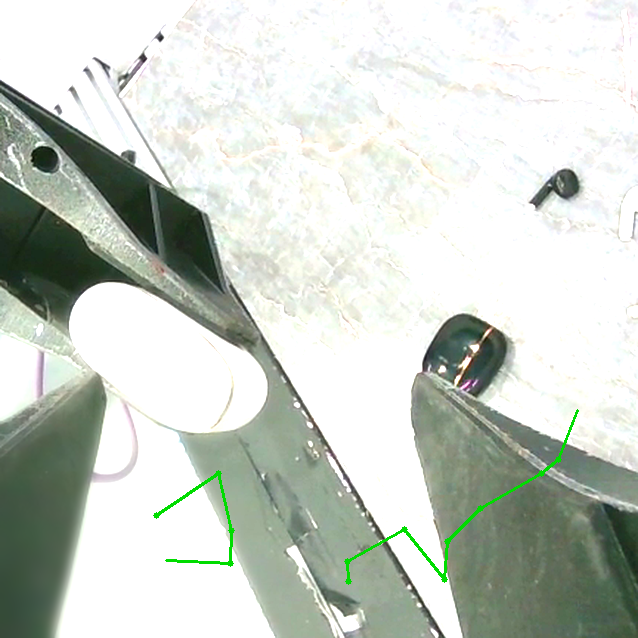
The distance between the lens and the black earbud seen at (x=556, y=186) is 35.9 cm.
